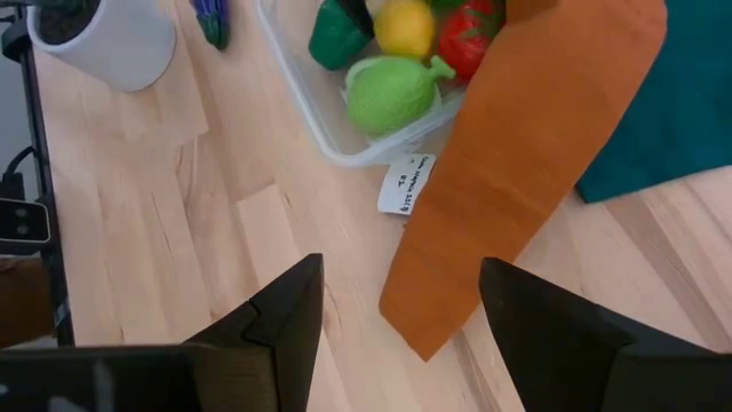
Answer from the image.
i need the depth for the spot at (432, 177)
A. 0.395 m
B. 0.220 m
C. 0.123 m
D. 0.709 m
B. 0.220 m

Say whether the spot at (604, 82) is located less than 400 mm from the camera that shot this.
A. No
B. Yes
B. Yes

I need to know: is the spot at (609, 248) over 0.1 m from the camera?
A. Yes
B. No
A. Yes

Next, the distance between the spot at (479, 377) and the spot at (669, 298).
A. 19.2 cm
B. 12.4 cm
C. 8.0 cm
B. 12.4 cm

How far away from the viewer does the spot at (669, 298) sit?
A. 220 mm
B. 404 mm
A. 220 mm

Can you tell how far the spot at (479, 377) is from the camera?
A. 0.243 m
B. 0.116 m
A. 0.243 m

